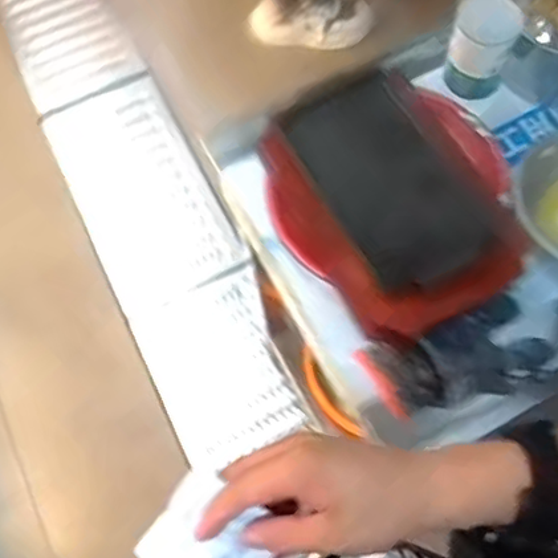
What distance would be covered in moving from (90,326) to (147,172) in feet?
1.404

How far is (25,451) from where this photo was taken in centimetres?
150.0

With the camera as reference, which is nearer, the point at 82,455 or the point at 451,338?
the point at 451,338

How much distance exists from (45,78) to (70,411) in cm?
93.3

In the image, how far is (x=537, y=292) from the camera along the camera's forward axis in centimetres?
70.8

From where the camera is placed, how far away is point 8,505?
4.795 feet

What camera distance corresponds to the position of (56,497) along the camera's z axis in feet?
4.804

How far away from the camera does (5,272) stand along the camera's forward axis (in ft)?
5.196

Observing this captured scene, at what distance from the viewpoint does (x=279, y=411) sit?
59.54 inches

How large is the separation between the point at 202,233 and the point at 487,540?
1.322m

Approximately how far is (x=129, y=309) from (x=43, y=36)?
81.0cm

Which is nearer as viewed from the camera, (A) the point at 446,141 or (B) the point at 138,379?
(A) the point at 446,141

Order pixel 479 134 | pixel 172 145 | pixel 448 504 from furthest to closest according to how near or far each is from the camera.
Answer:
pixel 172 145 → pixel 479 134 → pixel 448 504

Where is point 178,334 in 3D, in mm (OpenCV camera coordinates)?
(-223, 122, 1637)

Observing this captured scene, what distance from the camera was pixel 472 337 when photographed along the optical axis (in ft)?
2.282

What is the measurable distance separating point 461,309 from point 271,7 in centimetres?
126.5

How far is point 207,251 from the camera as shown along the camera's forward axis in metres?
1.698

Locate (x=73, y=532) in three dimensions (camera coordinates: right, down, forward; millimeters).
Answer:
(-396, 486, 1435)

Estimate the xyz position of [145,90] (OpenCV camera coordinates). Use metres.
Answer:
(-0.329, -0.463, 1.796)

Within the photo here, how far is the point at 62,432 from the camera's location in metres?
1.506

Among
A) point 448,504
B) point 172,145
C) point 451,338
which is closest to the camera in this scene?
point 448,504

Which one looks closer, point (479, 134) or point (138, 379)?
point (479, 134)

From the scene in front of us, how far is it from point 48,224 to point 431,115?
1.076 m
